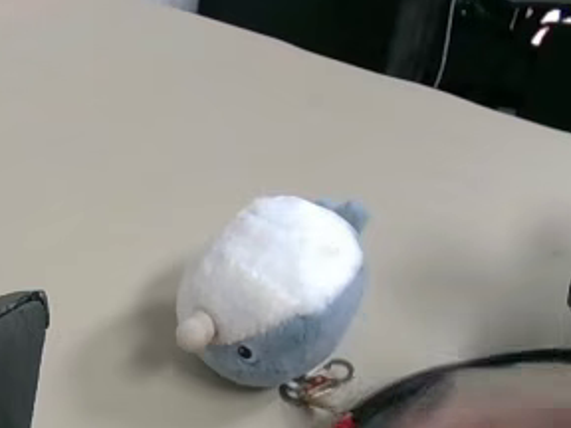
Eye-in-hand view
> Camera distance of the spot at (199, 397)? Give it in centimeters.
28.9
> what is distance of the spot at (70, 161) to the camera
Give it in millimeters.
410
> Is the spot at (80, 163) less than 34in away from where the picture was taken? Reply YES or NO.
YES.
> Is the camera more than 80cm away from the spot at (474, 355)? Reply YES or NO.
NO.
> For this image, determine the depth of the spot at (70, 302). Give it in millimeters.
316
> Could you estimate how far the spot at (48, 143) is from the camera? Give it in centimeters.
42.1
